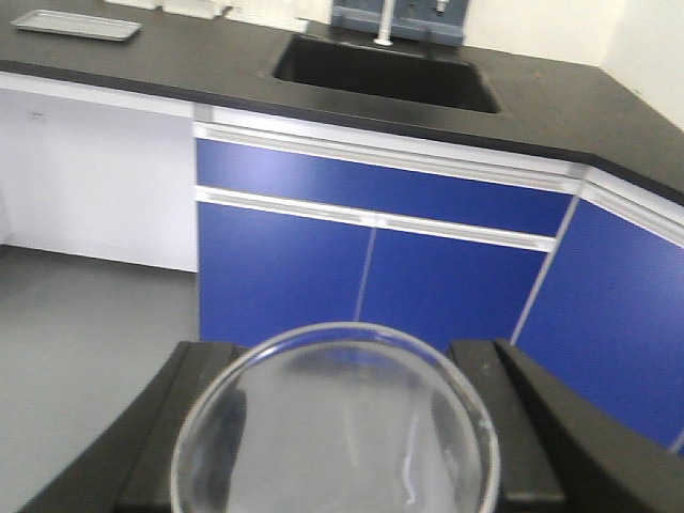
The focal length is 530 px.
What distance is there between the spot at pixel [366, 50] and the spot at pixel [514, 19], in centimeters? 49.8 centimeters
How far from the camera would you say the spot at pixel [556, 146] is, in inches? 40.1 inches
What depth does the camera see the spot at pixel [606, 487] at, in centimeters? 6.9 centimeters
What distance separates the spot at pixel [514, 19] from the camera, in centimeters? 158.3 centimeters
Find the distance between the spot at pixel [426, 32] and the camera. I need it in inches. 60.0 inches
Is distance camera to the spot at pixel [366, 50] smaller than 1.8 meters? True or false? true
